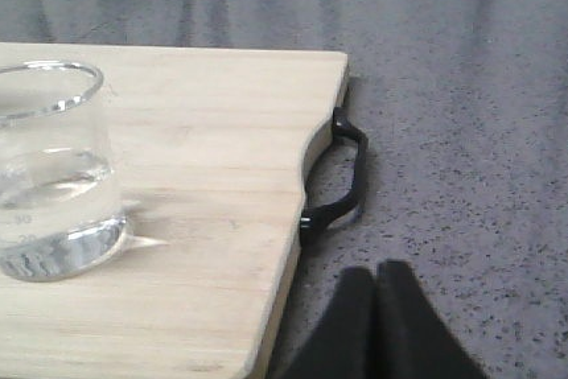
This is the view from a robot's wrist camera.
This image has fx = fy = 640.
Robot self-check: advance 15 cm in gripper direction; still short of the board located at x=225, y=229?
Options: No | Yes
No
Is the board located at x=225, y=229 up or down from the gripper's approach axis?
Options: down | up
down
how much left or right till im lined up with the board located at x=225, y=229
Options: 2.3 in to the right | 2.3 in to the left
2.3 in to the left
